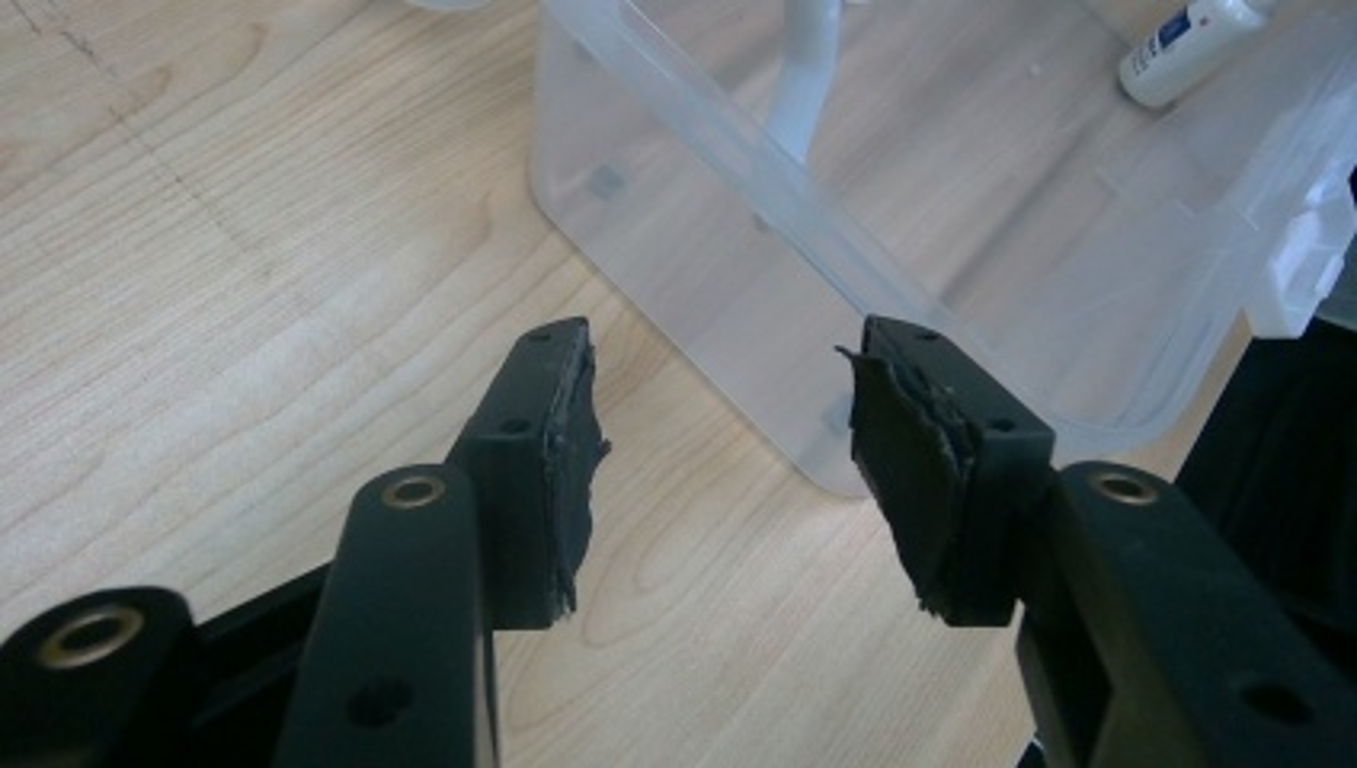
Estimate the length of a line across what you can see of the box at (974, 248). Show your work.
Actual size ≈ 19.7 cm
Endpoints: (580, 248), (1281, 248)
Size in the image = 1281 − 580 = 701 px
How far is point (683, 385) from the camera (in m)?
0.23
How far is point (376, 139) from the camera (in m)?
0.23
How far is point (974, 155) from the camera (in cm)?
30.1
